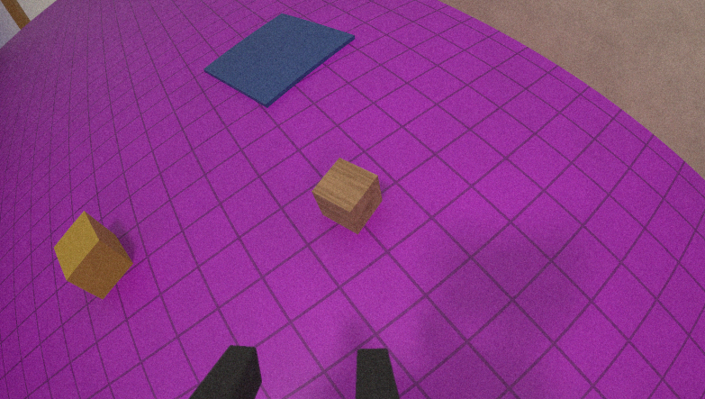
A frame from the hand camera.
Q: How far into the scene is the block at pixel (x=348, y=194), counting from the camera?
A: 19.3 centimetres
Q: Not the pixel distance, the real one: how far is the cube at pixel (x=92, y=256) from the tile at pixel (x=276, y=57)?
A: 22.6 centimetres
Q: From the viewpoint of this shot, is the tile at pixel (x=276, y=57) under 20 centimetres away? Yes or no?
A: No
